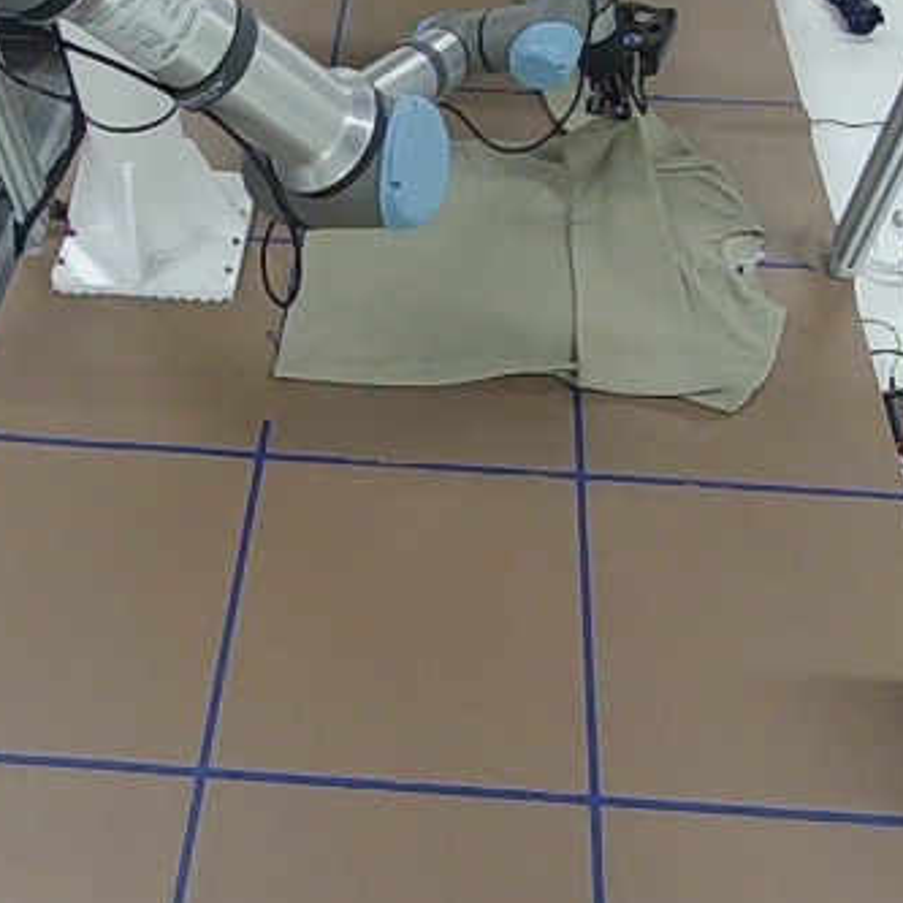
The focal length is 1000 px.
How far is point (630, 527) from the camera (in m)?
1.194
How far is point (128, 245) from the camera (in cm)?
143.1
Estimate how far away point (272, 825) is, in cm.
98.9
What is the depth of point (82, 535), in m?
1.186
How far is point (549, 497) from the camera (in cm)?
121.9
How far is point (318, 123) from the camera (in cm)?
82.7
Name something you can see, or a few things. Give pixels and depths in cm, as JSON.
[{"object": "dark blue folded umbrella", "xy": [852, 4], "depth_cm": 198.3}]
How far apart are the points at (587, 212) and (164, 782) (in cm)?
100.3
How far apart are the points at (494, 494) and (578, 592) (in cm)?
16.2
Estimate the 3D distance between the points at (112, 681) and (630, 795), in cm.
55.4
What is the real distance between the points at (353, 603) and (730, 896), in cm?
48.3
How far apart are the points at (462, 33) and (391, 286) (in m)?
0.345
